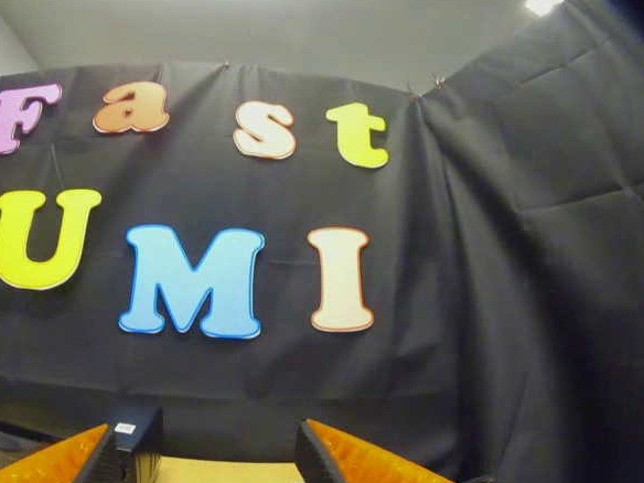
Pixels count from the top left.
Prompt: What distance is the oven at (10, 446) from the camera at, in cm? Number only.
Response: 27.2

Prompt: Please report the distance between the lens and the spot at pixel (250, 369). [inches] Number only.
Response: 30.1

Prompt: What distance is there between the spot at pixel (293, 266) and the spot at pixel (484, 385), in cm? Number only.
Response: 59.8

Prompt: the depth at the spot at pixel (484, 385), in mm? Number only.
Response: 751

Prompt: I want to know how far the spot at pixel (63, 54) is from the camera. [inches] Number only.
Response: 65.2

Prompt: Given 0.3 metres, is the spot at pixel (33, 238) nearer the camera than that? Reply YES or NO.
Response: NO.

